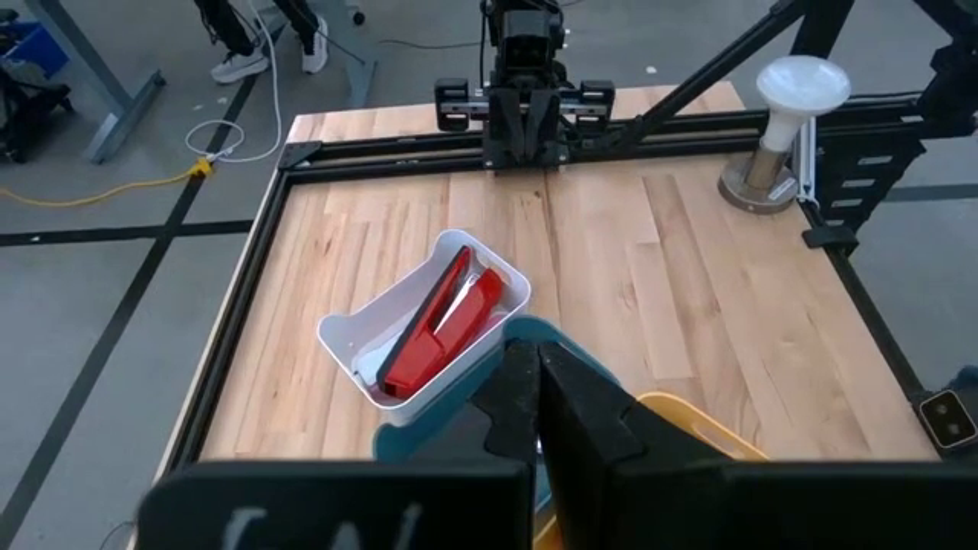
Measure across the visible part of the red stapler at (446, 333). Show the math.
Actual size ~ 5.9 cm
Endpoints: (417, 312), (464, 346)
Size in pixels = sqrt((464 - 417)**2 + (346 - 312)**2) = 58 px
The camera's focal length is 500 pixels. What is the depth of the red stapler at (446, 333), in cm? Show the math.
Distance from the camera = focal length * actual size / size in pixels = 500 * 5.9 / 58 = 50.9 cm
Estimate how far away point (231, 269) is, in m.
1.826
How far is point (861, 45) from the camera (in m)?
2.381
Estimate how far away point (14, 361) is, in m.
1.651
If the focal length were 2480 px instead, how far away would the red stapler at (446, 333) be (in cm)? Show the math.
Distance from the camera = focal length * actual size / size in pixels = 2480 * 5.9 / 58 = 252.3 cm
